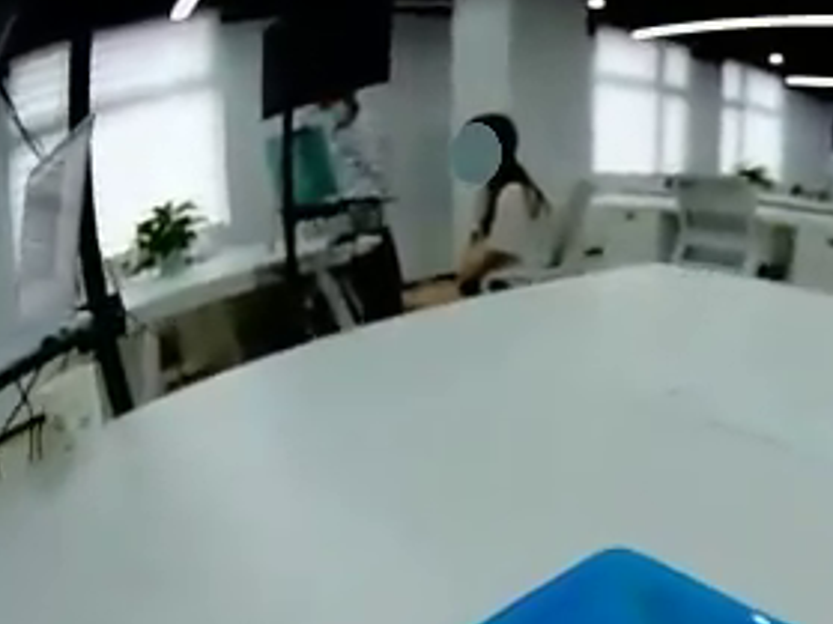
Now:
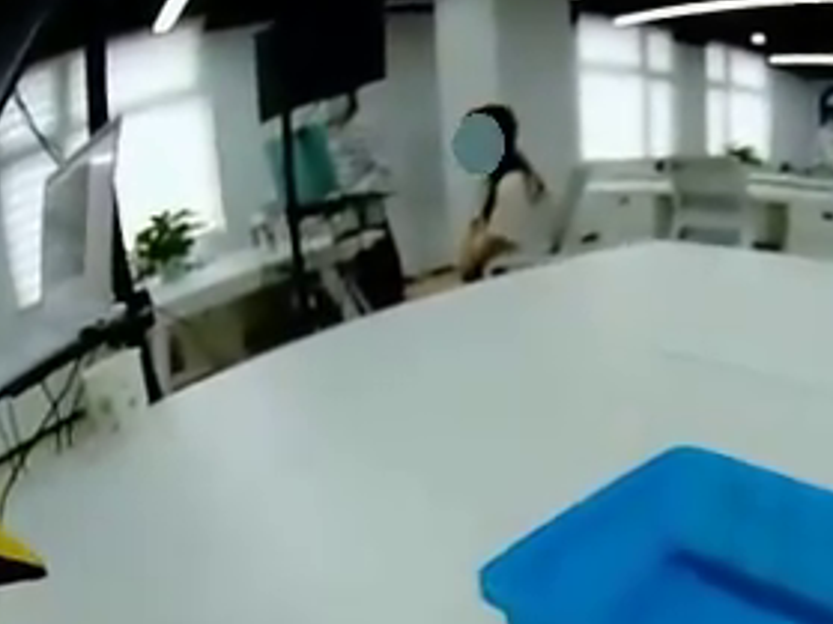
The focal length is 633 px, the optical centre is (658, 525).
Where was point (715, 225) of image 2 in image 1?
[719, 246]
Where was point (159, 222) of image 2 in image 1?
[161, 213]
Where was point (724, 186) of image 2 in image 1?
[731, 207]
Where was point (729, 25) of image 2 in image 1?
[748, 44]
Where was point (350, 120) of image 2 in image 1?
[351, 123]
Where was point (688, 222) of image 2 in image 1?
[692, 242]
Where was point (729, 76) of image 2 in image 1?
[745, 95]
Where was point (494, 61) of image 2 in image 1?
[507, 68]
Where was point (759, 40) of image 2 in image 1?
[777, 60]
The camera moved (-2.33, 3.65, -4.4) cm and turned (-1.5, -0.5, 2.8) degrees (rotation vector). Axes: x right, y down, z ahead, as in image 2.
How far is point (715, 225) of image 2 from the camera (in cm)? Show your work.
Same point in image 1: (719, 246)
Lens distortion: too large to triangulate
Depth ≈ 276.7 cm
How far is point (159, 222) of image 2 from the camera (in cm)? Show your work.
Same point in image 1: (161, 213)
Lens distortion: too large to triangulate
Depth ≈ 197.4 cm
